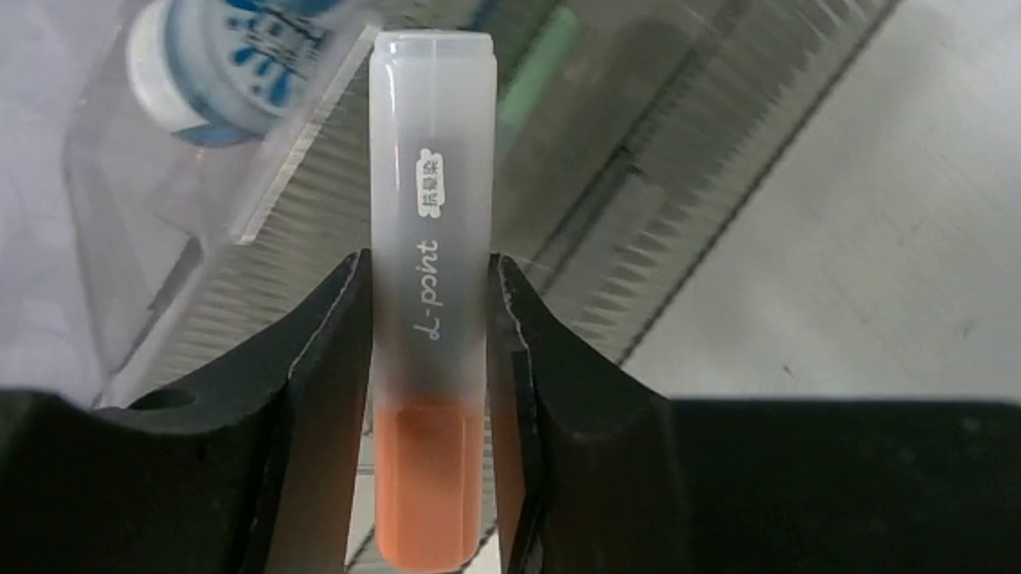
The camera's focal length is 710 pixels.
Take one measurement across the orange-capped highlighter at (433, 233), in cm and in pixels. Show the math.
Real span ≈ 11.3 cm
Edges: (433, 31), (433, 571)
Span in the image = 571 − 31 = 540 px
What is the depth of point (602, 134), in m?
0.224
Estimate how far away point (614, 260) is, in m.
0.248
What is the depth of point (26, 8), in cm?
39.7
